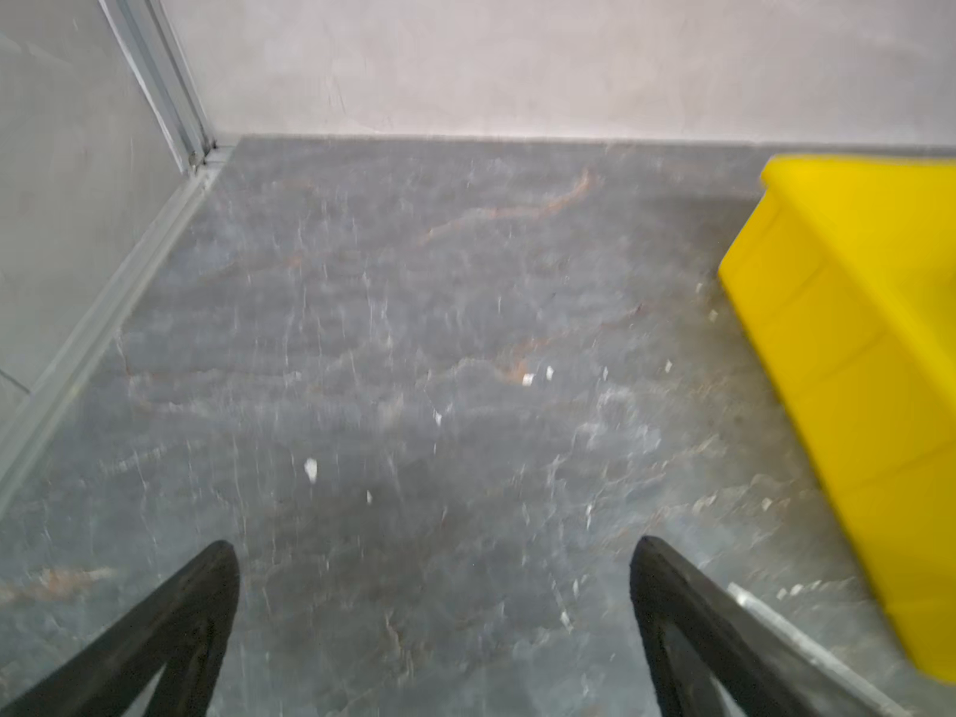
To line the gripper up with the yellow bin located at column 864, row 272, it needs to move 192 millimeters to the right.
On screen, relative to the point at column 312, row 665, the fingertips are higher.
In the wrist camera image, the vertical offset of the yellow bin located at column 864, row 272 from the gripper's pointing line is 35 millimeters up.
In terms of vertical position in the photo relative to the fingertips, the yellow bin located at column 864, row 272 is further up.
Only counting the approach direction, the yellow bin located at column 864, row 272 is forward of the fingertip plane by 108 millimeters.
